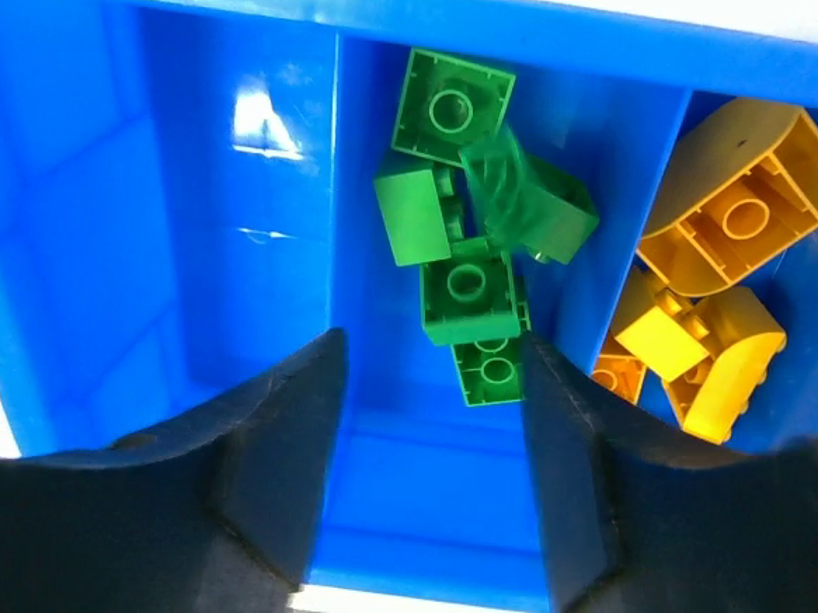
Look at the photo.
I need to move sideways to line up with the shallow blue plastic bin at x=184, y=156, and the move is 9.4 centimetres to the left.
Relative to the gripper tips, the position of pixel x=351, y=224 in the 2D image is higher.
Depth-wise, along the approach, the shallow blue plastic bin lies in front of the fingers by 8.2 centimetres.
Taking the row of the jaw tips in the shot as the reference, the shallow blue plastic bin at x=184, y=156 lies above it.
